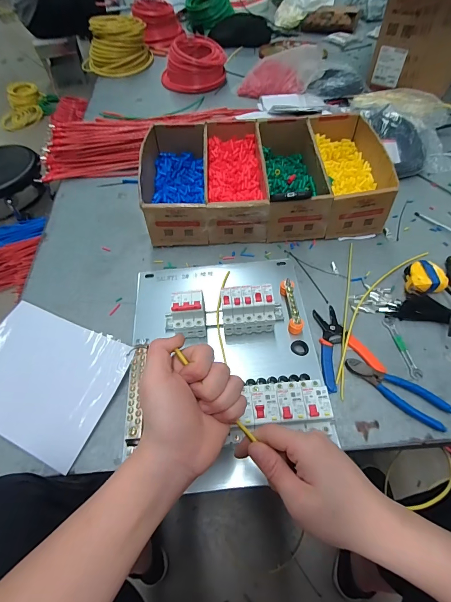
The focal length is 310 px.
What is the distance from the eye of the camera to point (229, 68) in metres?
1.280

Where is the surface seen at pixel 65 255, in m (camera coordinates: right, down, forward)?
(-0.363, -0.103, 0.711)

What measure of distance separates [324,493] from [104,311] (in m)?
0.490

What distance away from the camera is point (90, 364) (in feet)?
1.714

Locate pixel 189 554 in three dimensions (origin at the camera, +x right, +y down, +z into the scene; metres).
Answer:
(-0.087, 0.604, 0.748)

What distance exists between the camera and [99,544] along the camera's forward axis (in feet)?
0.791

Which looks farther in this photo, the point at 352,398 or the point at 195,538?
the point at 195,538

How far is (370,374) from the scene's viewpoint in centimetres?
52.5

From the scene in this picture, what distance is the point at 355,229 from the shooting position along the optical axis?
2.263 ft

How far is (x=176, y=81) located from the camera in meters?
1.174

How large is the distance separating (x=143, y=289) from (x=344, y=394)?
1.376 feet

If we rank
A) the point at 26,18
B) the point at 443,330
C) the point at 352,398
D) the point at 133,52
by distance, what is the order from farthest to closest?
1. the point at 26,18
2. the point at 133,52
3. the point at 443,330
4. the point at 352,398

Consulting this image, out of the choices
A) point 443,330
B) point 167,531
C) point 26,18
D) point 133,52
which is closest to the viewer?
point 443,330

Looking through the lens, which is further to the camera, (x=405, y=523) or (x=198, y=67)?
(x=198, y=67)

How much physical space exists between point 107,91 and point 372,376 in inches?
52.17

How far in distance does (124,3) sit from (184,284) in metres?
2.145

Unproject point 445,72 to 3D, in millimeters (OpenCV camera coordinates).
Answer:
(677, -700, 962)

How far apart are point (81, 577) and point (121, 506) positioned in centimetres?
5.0

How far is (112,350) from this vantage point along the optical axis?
542 millimetres

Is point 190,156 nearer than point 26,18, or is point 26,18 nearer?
point 190,156

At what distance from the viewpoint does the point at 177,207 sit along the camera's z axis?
0.622 metres

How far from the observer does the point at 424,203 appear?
2.538ft

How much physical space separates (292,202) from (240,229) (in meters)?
0.121
